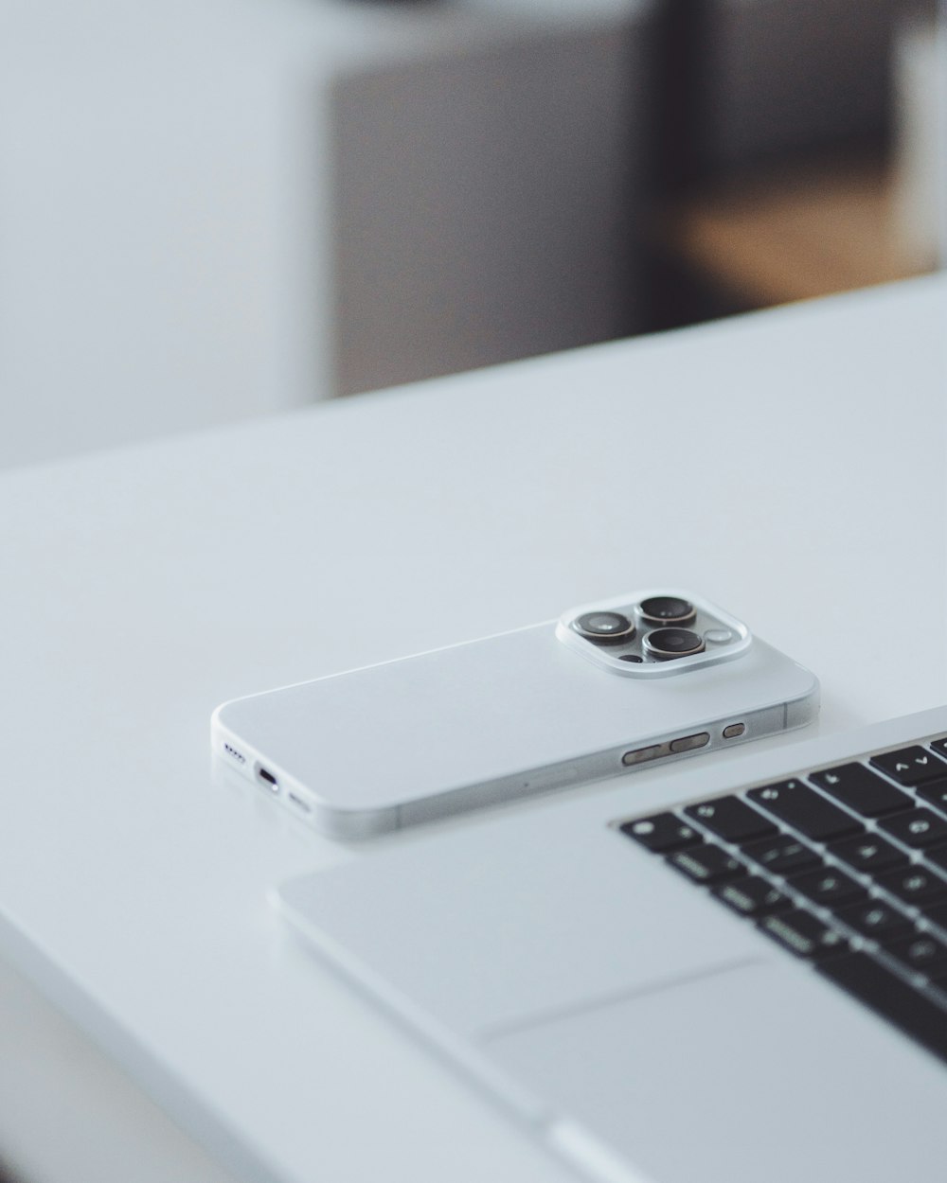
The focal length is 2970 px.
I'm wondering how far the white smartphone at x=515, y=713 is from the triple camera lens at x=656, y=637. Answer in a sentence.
The distance separating the triple camera lens at x=656, y=637 and the white smartphone at x=515, y=713 is roughly 0.045 m.
